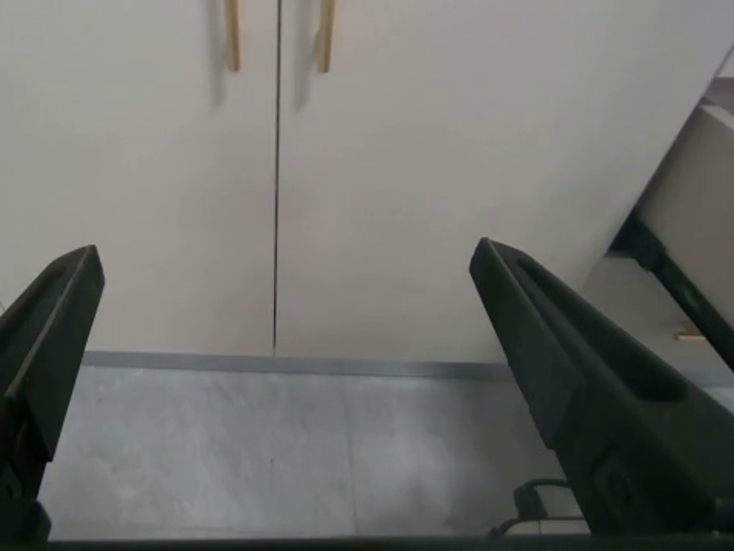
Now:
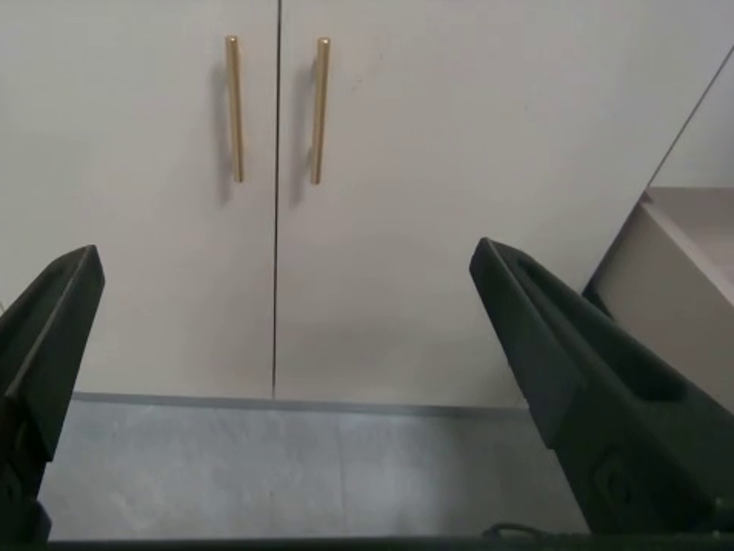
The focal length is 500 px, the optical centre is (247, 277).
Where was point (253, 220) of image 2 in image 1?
[250, 130]
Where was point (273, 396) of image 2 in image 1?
[273, 354]
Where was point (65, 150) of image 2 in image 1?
[33, 39]
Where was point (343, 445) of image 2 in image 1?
[350, 409]
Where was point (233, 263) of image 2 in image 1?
[228, 187]
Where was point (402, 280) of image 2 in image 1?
[418, 206]
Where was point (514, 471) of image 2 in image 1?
[537, 436]
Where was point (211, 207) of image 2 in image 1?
[202, 113]
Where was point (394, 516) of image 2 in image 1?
[407, 483]
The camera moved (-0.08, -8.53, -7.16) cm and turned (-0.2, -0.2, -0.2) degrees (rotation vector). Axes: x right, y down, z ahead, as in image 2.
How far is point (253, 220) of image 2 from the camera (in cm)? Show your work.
Same point in image 1: (250, 130)
Lens distortion: small
With the camera's turn undone = (250, 130) rotated by (0.2, 0.2, 0.2) degrees = (252, 128)
Disparity in y = 128 - 220 = -92 px
Pixels from centre = 128 - 277 = -149 px
Depth = (focal length * move down - pixels from centre * move ahead) / disparity = (500 * (-8.53) - (-149) * (-7.16)) / (-92) = (-4265 - 1066.84) / (-92) = -5331.84 / (-92) = 58.0 cm
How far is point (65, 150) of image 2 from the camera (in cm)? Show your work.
Same point in image 1: (33, 39)
Lens distortion: small
With the camera's turn undone = (33, 39) rotated by (0.2, 0.2, 0.2) degrees = (36, 36)
Disparity in y = 36 - 150 = -114 px
Pixels from centre = 36 - 277 = -241 px
Depth = (focal length * move down - pixels from centre * move ahead) / disparity = (500 * (-8.53) - (-241) * (-7.16)) / (-114) = (-4265 - 1725.56) / (-114) = -5990.56 / (-114) = 52.5 cm
